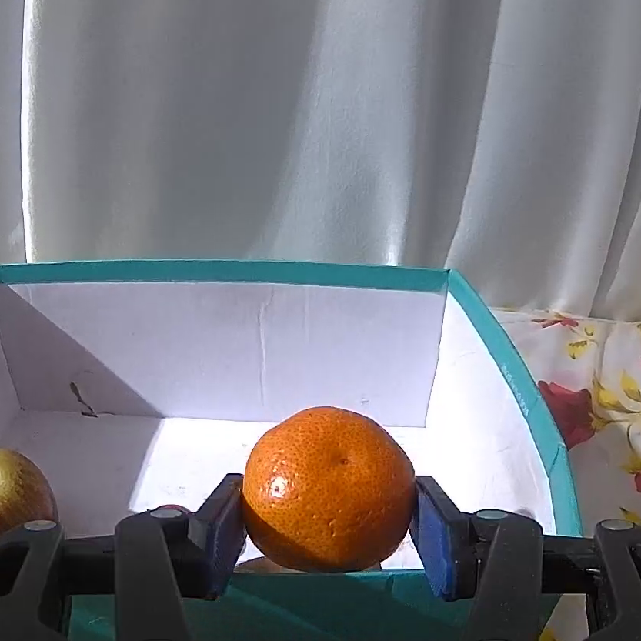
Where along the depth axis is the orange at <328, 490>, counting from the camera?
roughly 12.4 cm
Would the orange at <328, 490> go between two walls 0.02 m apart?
no
